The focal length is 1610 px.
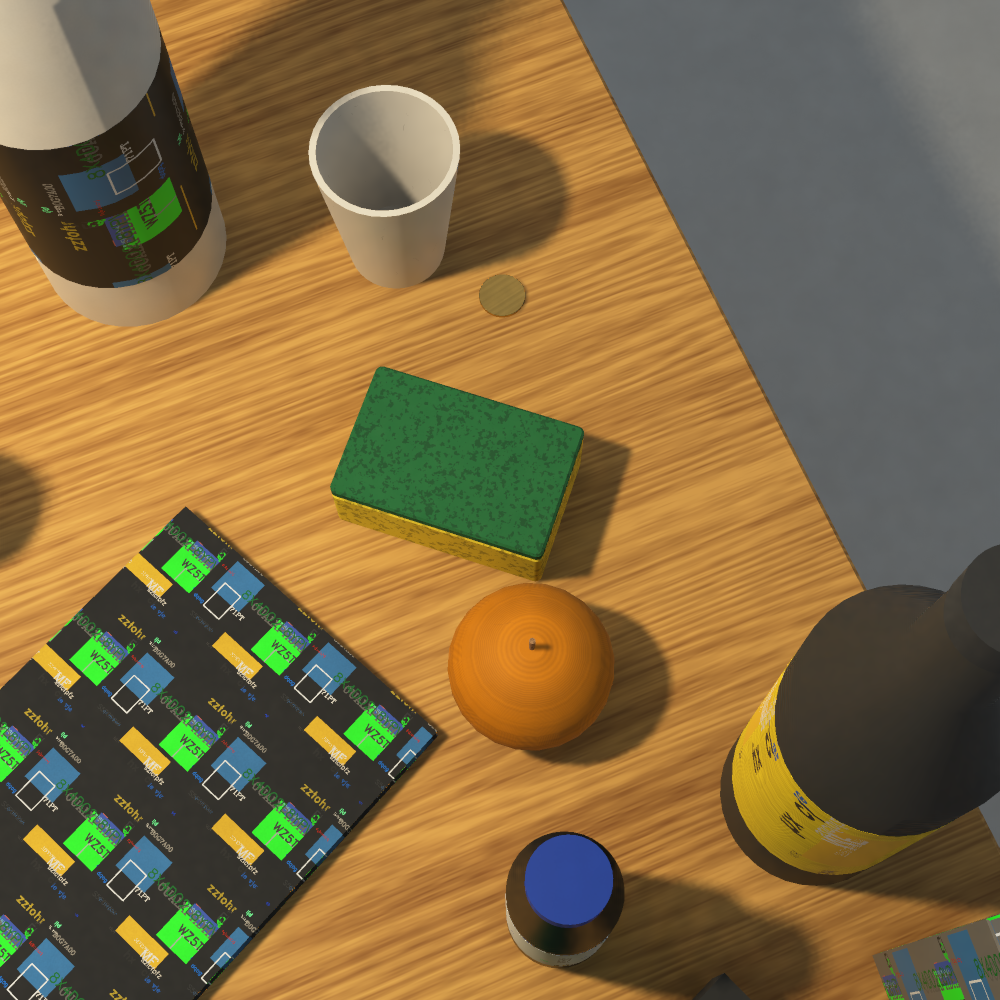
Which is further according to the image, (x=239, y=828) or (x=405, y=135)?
(x=405, y=135)

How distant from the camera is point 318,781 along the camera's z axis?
679 millimetres

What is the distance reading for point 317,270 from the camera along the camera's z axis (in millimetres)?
771

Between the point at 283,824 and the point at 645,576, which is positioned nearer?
the point at 283,824

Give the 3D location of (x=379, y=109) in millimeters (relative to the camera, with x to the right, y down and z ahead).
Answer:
(-53, -173, 715)

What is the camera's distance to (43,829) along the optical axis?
0.67m

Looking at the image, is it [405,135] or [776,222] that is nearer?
[405,135]

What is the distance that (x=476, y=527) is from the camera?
0.69 m

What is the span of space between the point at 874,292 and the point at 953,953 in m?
1.08

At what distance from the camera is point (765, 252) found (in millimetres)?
1570

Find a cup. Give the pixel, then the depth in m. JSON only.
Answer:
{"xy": [385, 172], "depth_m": 0.755}

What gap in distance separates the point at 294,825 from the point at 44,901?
106 millimetres

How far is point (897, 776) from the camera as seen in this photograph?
48.4 cm

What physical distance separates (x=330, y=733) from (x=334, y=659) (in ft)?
0.11

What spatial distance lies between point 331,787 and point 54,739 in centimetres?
12.0

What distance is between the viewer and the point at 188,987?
65.2cm

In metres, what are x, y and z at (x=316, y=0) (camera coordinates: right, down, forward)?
(-0.093, -0.254, 0.822)

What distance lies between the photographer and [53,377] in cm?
75.3
